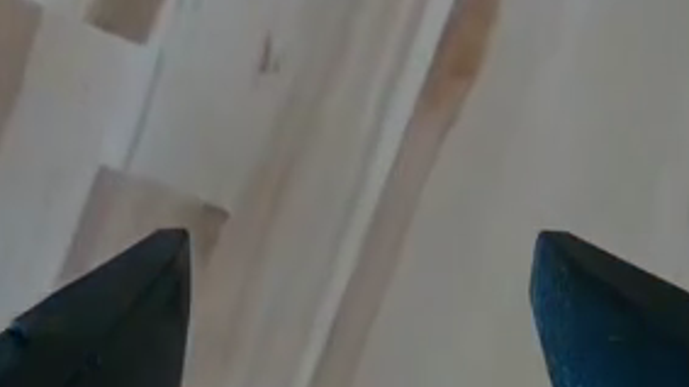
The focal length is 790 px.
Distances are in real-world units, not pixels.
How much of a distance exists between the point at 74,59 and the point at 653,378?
20.5 centimetres

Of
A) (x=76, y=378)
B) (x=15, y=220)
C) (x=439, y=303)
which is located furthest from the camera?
(x=439, y=303)

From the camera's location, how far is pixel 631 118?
0.884 feet

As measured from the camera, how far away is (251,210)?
25.2 cm

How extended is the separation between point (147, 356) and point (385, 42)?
0.609 feet

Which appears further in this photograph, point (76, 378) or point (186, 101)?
point (186, 101)

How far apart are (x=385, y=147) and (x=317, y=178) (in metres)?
0.024

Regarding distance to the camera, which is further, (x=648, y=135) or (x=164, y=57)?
(x=648, y=135)

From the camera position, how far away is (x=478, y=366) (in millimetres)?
267

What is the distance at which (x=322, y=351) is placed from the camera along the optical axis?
0.259 meters

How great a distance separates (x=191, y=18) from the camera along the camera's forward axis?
0.801ft

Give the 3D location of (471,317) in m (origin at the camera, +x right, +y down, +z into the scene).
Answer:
(0.041, 0.040, 0.266)

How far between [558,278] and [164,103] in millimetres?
171

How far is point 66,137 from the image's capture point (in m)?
0.241

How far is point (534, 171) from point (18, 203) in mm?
166

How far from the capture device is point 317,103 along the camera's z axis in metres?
0.252

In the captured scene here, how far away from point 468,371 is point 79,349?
0.695 ft

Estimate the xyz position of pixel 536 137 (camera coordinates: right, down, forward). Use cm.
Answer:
(6.3, -1.9, 26.5)

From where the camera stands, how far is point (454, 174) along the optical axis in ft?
0.857

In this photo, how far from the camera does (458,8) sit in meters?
0.257

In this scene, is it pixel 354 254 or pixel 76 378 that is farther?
pixel 354 254

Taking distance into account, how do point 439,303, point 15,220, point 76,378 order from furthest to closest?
point 439,303 → point 15,220 → point 76,378

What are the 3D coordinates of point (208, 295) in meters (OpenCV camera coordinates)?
(-0.043, 0.032, 0.251)
